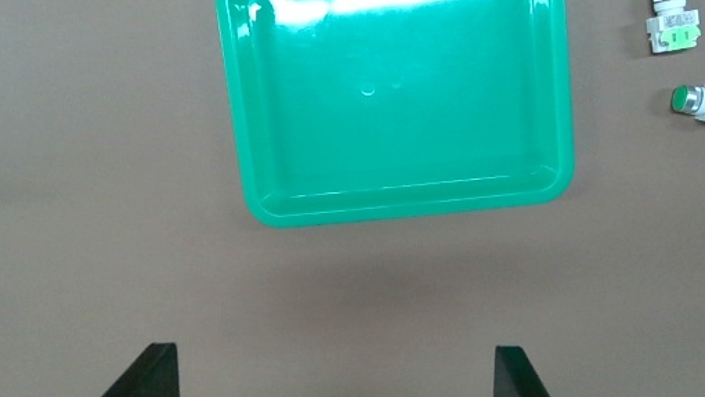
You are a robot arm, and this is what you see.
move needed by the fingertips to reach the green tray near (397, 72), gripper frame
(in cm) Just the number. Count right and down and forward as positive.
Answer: (3.5, -11.1, 39.4)
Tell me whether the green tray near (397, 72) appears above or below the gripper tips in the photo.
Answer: above
